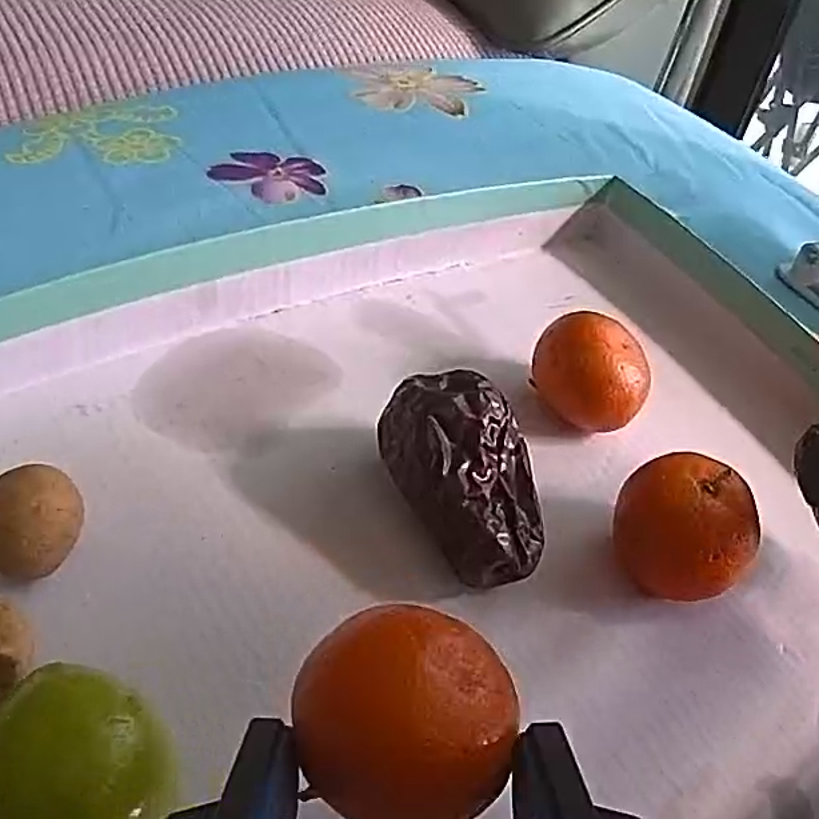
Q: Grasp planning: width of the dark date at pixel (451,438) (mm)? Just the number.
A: 33
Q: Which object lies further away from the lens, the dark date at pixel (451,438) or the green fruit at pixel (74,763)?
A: dark date
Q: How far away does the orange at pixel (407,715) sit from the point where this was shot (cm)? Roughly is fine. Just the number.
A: 11
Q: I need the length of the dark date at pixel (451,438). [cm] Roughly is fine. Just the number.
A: 5
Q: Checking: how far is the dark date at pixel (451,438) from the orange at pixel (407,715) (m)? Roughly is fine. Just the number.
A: 0.09
